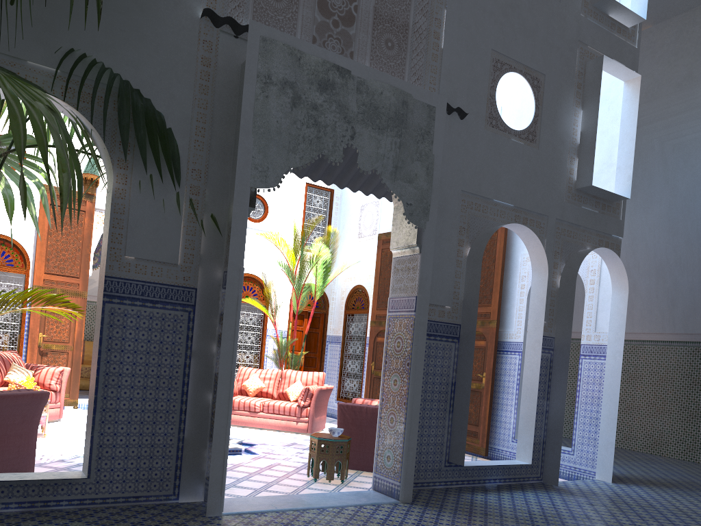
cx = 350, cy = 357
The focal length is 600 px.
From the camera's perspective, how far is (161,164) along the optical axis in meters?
2.95

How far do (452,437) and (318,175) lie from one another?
2.03 metres

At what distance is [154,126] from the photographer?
2867mm

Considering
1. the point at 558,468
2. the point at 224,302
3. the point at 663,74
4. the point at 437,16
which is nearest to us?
the point at 224,302

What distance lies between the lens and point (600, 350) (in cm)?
505

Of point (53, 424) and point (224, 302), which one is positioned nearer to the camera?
point (224, 302)

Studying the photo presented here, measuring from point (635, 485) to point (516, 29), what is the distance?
3.54m

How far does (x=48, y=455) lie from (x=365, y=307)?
186 inches

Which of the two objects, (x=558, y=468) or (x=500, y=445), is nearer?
(x=558, y=468)

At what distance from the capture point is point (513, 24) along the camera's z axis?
4168mm

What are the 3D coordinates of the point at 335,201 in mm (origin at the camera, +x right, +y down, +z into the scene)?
(-226, -2285, 8783)

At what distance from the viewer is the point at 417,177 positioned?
345 centimetres

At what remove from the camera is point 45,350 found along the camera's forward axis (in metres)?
6.79

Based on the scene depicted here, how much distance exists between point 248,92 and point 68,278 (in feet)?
16.0

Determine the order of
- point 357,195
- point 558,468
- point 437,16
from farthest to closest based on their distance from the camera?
1. point 357,195
2. point 558,468
3. point 437,16

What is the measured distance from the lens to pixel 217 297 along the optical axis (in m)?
3.16

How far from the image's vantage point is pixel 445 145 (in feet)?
12.8

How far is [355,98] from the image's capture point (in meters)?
3.20

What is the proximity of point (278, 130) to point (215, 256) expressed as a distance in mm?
713

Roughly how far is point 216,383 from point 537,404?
99.3 inches

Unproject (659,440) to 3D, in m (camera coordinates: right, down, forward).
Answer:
(3.56, 0.95, 6.90)

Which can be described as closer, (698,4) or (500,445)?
(500,445)

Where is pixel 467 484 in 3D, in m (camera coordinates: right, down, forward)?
(0.82, 0.88, 4.16)
